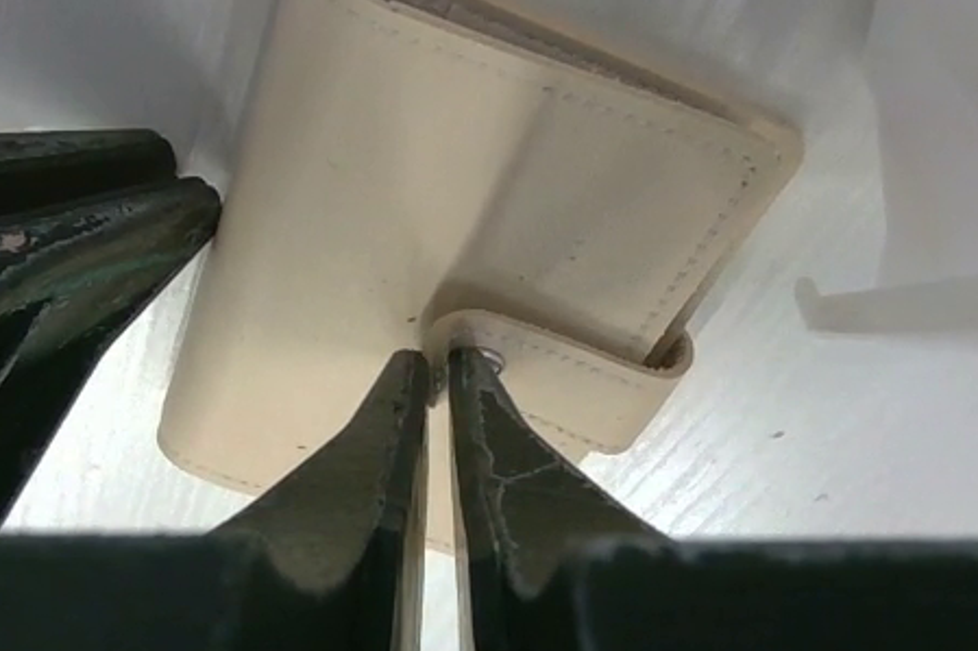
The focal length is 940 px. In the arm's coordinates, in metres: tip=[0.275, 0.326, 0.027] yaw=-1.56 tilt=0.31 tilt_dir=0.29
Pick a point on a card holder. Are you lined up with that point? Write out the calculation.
Card holder: pixel (506, 192)
Spot straight below the gripper: (447, 288)
Gap right in the image ~ 0.010 m
Gap up in the image ~ 0.030 m
Image right, in the arm's axes = (cos(yaw), sin(yaw)) = (cos(-1.56), sin(-1.56)) = (0.011, -1.000)
Image up, in the arm's axes = (-sin(yaw), cos(yaw)) = (1.000, 0.011)
Move = gap right * image right + gap up * image up = 0.010 * (0.011, -1.000) + 0.030 * (1.000, 0.011) = (0.030, -0.010) m
Goal = tip + move = (0.275, 0.326) + (0.030, -0.010) = (0.305, 0.316) m
Distance to move = sqrt(0.030**2 + (-0.010)**2) = 0.032 m
Lined up (within 0.02 m)? 0.032 >= 0.02, so no
